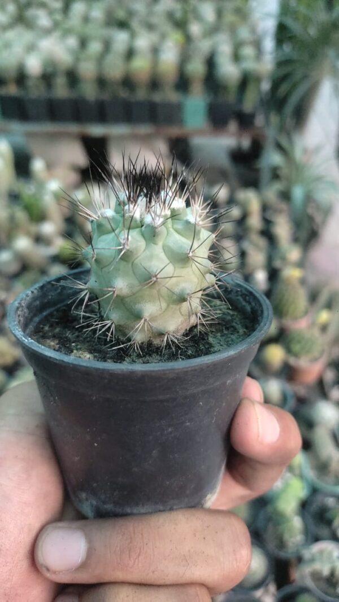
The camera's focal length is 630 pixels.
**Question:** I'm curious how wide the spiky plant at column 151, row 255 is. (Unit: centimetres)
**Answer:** about 3.8 centimetres

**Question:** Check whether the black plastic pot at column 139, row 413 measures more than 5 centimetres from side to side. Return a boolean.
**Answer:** true

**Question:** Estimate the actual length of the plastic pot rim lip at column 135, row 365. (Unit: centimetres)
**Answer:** about 6.5 centimetres

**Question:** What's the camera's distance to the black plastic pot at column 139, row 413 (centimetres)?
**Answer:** about 16.7 centimetres

